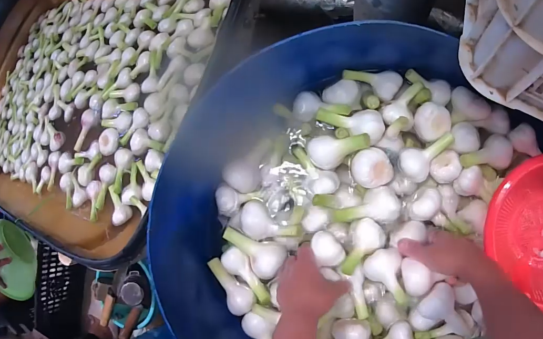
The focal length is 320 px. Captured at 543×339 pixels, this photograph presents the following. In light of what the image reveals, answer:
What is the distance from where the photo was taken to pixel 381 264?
1.348ft

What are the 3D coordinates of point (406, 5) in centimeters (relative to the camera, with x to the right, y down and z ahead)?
(19.3, -26.9, 43.1)

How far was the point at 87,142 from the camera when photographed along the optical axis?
72.8cm

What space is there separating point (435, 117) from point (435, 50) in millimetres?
111

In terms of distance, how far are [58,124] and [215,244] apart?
652 millimetres

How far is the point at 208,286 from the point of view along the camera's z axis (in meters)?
0.485

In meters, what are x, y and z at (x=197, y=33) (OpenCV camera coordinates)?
(-0.183, -0.322, 0.699)

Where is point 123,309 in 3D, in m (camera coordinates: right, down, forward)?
(-0.419, 0.347, 0.750)

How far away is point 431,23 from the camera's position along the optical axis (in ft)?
2.047

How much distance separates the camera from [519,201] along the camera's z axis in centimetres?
37.6

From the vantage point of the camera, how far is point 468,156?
414 millimetres

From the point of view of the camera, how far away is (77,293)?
92.0cm

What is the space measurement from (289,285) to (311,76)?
0.316 m

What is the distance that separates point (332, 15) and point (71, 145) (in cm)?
72.6

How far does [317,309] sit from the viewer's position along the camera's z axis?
0.336m

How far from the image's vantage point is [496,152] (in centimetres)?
40.4
